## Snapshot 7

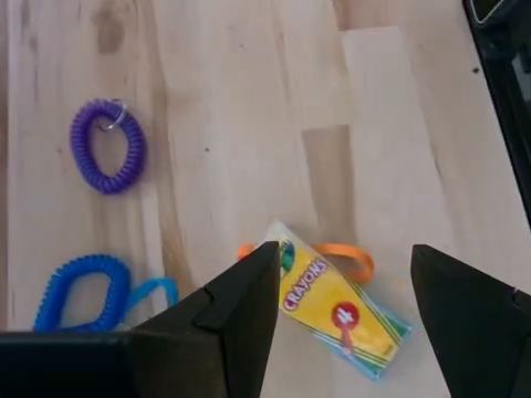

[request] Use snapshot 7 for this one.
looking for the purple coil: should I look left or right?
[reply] Left.
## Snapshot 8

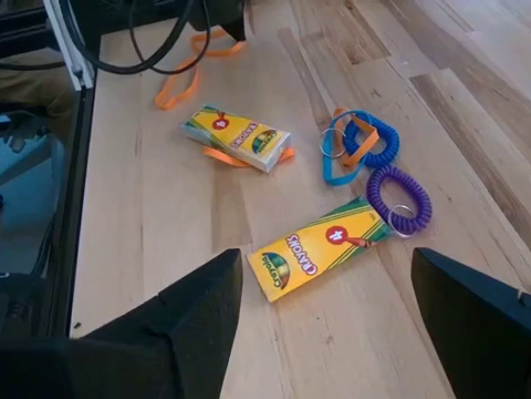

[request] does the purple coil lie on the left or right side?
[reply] Right.
